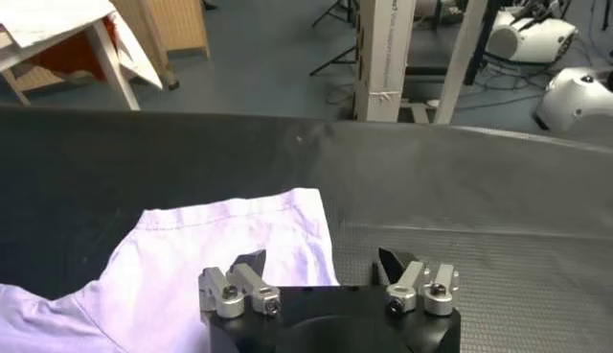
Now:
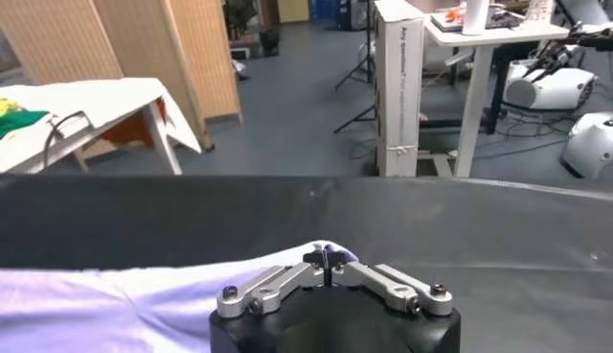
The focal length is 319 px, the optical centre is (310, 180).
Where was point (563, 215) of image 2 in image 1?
out of view
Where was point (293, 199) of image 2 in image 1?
[275, 148]
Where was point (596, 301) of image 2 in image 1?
out of view
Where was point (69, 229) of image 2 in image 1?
out of view
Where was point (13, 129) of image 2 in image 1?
out of view
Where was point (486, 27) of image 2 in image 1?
out of view
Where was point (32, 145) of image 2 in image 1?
out of view
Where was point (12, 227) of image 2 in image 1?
out of view
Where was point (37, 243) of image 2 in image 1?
out of view
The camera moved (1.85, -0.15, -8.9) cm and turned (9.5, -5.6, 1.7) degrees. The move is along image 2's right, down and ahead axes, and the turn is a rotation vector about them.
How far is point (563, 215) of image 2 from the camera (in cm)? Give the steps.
Same point in image 1: out of view, so can't triangulate
Estimated depth ≈ 34.1 cm
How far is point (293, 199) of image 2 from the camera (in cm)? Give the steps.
Same point in image 1: (275, 148)
Lens distortion: small
With the camera's turn undone = (275, 148) rotated by (-9.5, 5.6, -1.7) degrees = (306, 202)
Shift in x = 306 − 293 = 13 px
Pixels from centre = 306 − 310 = -4 px
Depth = (focal length × move right − pixels from centre × move ahead) ÷ shift = (319 × 1.85 − (-4) × (-8.9)) ÷ 13 = (590.15 − 35.6) ÷ 13 = 554.55 ÷ 13 = 42.7 cm
